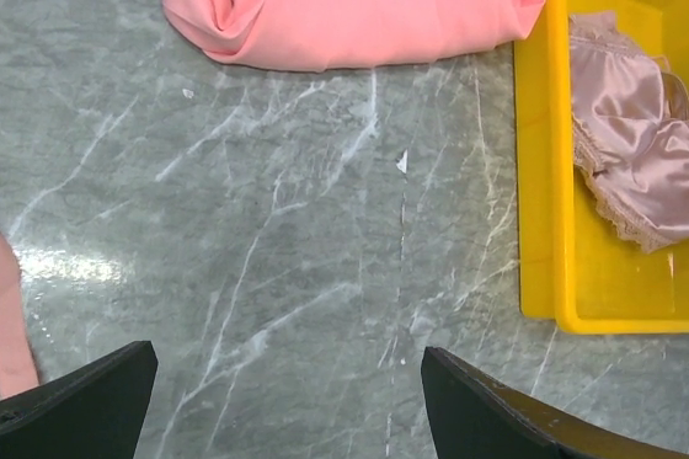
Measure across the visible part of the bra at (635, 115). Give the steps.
Real size: about 20.2 cm
Endpoints: (633, 42), (640, 245)
Size in the image = sqrt((640 - 633)^2 + (245 - 42)^2) = 203 px
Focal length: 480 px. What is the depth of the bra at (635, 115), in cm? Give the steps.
Distance = focal length * real size / size in the image = 480 * 20.2 / 203 = 47.8 cm
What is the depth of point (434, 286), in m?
0.402
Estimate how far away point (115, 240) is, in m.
0.311
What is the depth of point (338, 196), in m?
0.373
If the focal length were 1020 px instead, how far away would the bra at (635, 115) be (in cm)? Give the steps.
Distance = focal length * real size / size in the image = 1020 * 20.2 / 203 = 101.5 cm
